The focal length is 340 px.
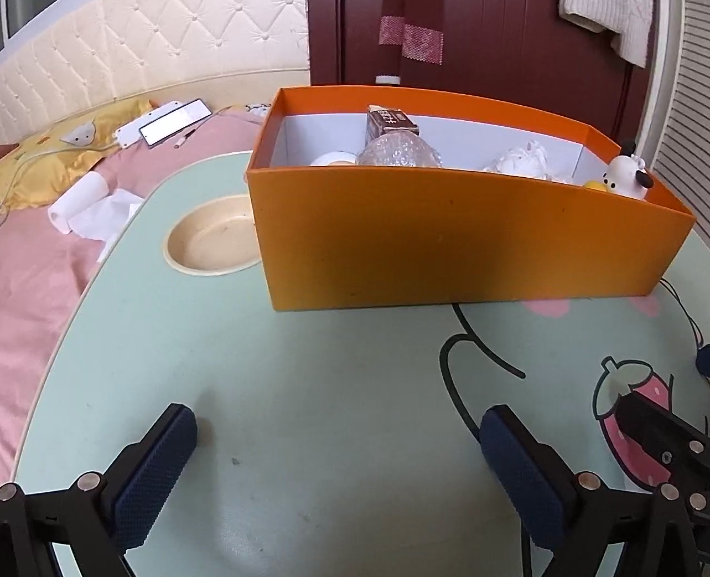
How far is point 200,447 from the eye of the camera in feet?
0.329

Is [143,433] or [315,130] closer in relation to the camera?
[143,433]

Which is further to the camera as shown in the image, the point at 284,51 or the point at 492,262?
the point at 284,51

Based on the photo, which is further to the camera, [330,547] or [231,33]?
[231,33]

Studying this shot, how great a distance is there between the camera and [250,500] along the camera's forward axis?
89mm

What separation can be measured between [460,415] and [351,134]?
18.2 cm

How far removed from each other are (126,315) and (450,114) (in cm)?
23.0

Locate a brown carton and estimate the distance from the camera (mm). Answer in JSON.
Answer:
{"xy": [391, 122], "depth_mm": 163}

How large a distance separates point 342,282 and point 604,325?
0.142 meters

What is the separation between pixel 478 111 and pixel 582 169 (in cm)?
10.6

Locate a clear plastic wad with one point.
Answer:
(397, 154)

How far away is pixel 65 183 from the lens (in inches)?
17.93

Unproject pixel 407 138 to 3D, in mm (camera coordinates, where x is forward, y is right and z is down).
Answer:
(136, 23, -65)

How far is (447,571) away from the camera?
0.074 m

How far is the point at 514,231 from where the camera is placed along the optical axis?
0.123 meters

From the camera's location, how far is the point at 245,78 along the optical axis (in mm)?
635

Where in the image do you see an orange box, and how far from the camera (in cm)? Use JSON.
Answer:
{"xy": [449, 240], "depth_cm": 12.4}

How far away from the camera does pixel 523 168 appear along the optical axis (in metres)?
0.157

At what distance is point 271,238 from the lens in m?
0.117

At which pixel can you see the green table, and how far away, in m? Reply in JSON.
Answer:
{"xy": [311, 384], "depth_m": 0.121}

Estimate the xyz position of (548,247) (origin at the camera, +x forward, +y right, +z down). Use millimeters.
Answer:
(131, 84, -19)
